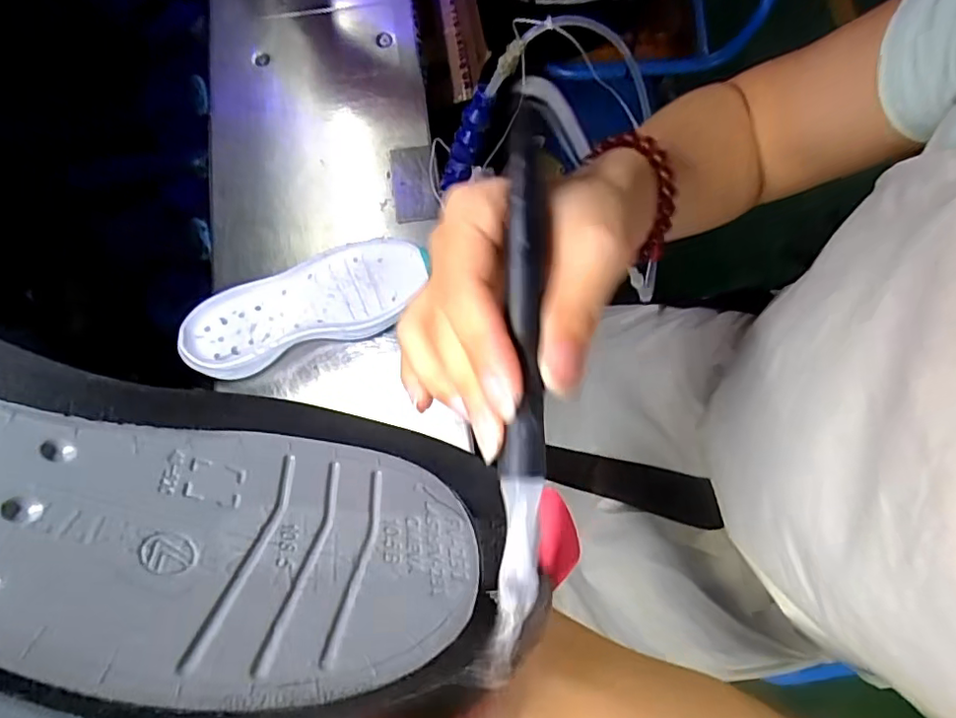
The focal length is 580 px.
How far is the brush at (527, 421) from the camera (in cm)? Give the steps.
Edge pixels: (520, 97), (501, 680)
Real size across the view ≈ 17.8 cm
Size in pixels = √((520 - 501)² + (680 - 97)²) = 583 px
Distance from the camera = focal length · real size / size in pixels = 580 · 17.8 / 583 = 17.7 cm
